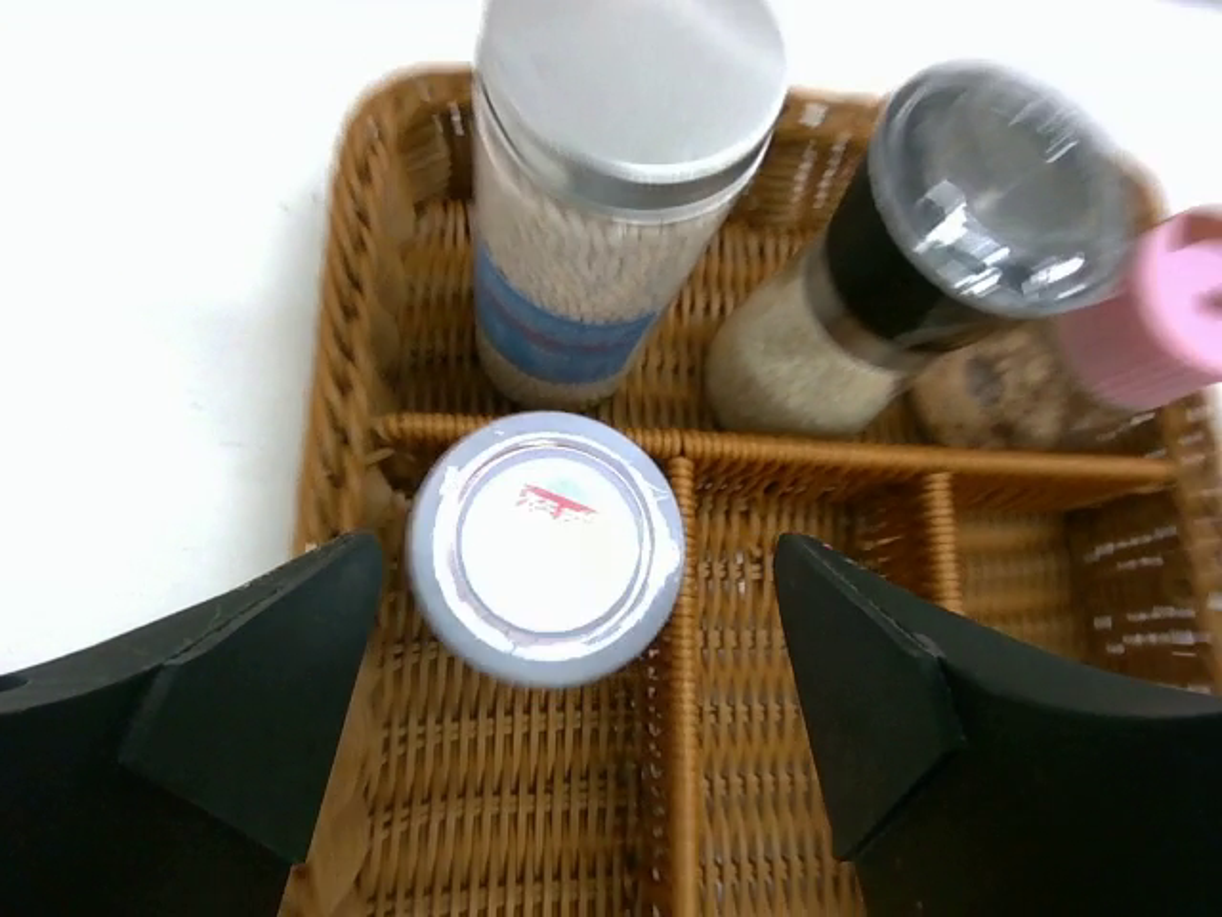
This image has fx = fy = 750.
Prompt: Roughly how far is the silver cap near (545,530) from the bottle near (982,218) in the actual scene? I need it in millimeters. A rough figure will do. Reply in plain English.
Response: roughly 116 millimeters

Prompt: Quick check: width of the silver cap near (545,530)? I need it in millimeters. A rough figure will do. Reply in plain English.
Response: 61 millimeters wide.

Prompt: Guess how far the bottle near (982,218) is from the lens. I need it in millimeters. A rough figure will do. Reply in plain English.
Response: The depth is 158 millimeters.

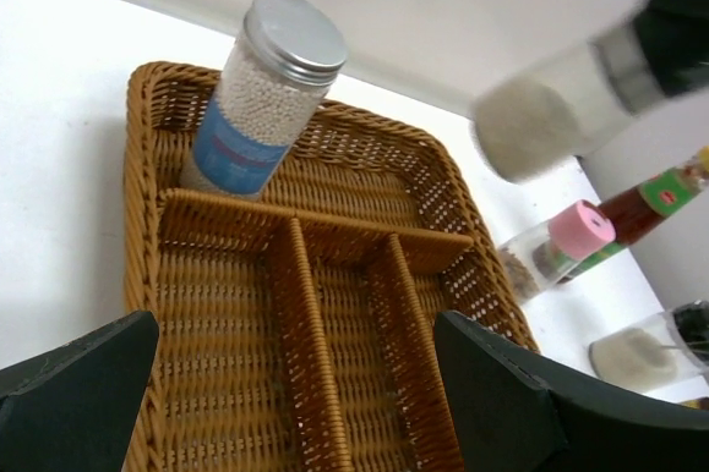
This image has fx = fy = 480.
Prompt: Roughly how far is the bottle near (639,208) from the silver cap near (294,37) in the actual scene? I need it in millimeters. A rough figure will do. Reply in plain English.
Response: roughly 396 millimeters

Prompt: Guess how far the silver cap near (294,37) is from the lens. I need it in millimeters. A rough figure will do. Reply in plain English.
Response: The depth is 248 millimeters.

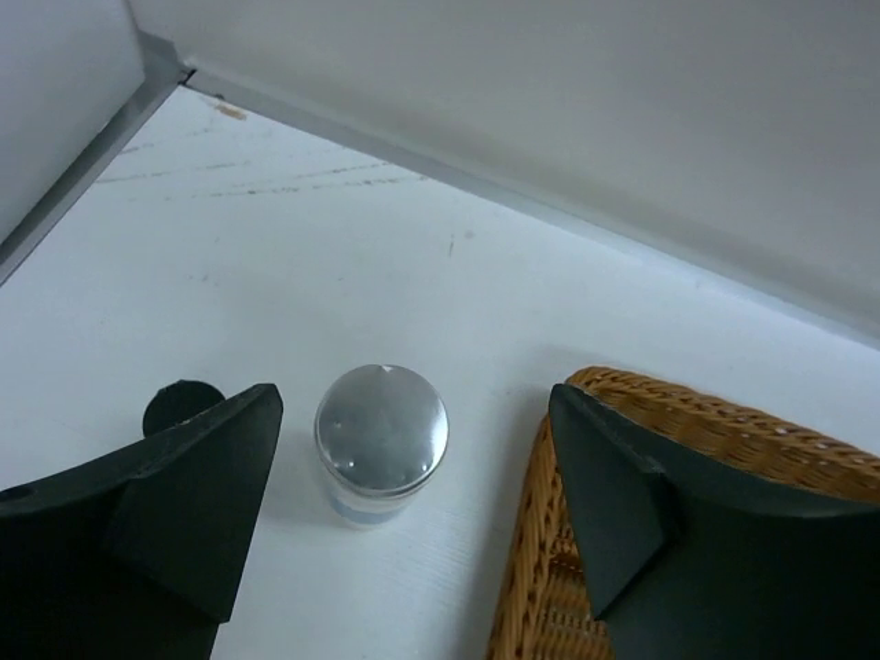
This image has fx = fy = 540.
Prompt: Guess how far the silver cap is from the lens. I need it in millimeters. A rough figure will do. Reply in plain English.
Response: The depth is 232 millimeters.

